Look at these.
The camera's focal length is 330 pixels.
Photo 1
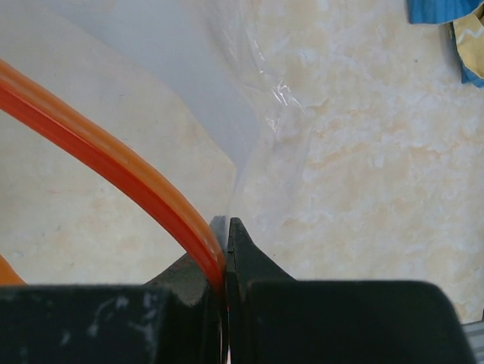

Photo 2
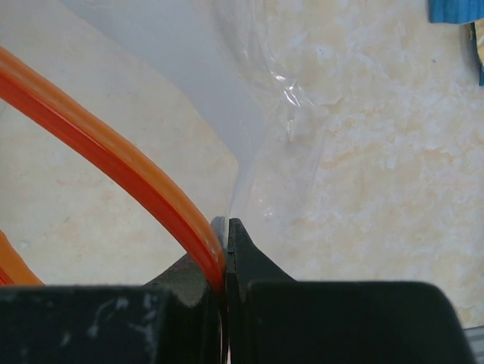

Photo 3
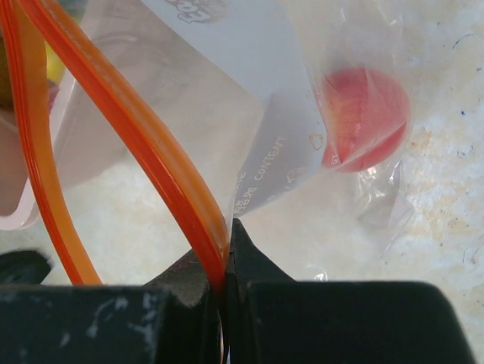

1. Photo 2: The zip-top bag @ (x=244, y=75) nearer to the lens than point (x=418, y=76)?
Yes.
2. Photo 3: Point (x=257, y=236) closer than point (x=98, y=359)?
No.
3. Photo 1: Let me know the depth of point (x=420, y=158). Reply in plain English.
That's 15.8 inches.
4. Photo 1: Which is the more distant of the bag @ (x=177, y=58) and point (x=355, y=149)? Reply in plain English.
It's point (x=355, y=149).
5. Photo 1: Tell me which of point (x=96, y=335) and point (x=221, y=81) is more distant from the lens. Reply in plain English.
That would be point (x=221, y=81).
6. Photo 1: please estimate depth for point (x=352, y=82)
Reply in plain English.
Looks like 14.1 inches.
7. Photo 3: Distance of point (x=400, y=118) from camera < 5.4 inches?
No.
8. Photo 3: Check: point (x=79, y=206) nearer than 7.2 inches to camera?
No.
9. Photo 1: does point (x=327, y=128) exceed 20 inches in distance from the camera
No.
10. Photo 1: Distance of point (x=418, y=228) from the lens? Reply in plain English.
It's 16.6 inches away.
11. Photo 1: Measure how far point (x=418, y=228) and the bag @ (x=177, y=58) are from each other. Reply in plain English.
Somewhere around 13.9 inches.
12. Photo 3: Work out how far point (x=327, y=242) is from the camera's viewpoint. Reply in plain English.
Approximately 12.9 inches.
